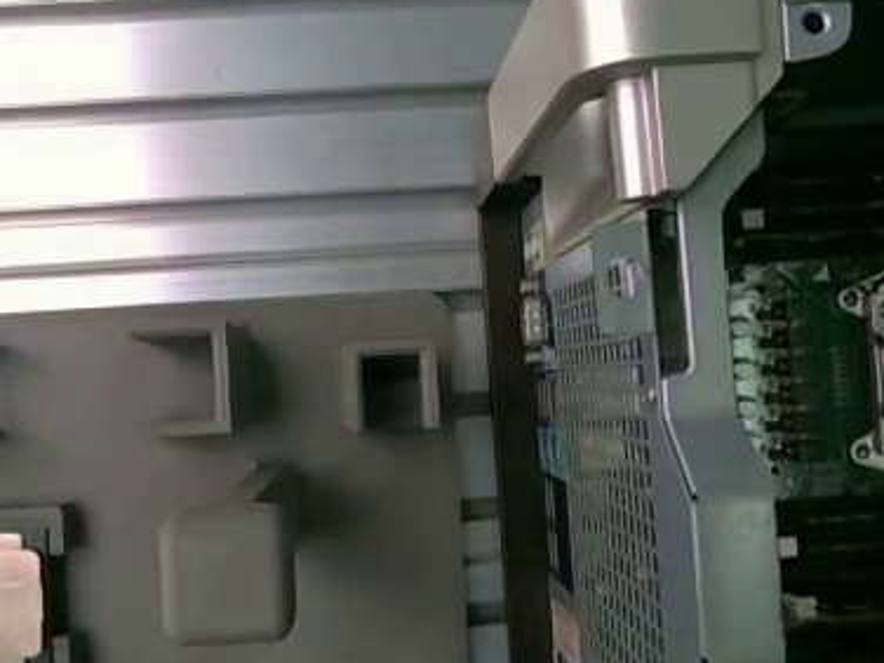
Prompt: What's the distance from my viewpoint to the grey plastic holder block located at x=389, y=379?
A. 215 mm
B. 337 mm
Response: B. 337 mm

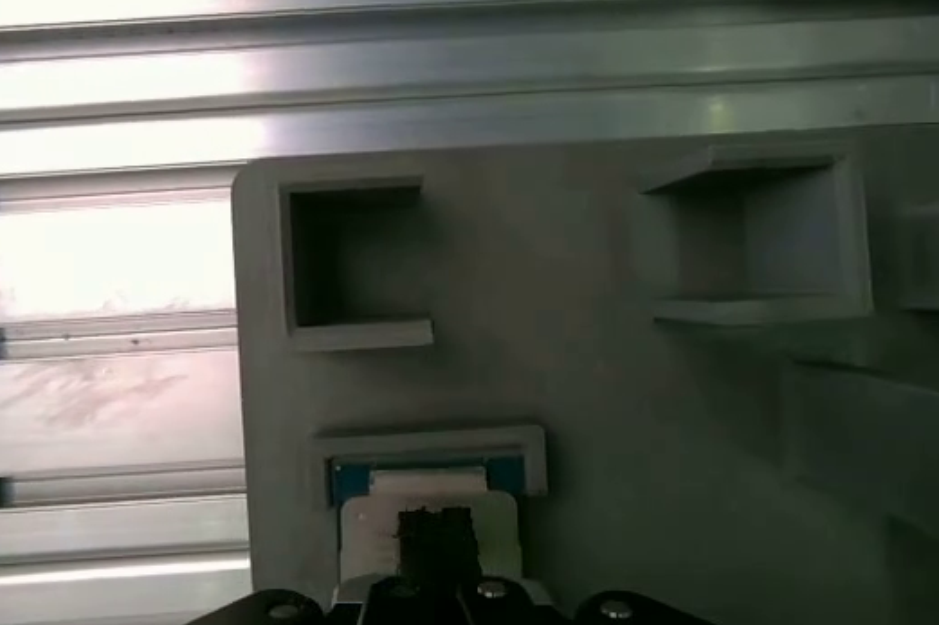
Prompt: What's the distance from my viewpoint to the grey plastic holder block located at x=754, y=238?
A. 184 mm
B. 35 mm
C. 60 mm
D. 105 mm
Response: A. 184 mm

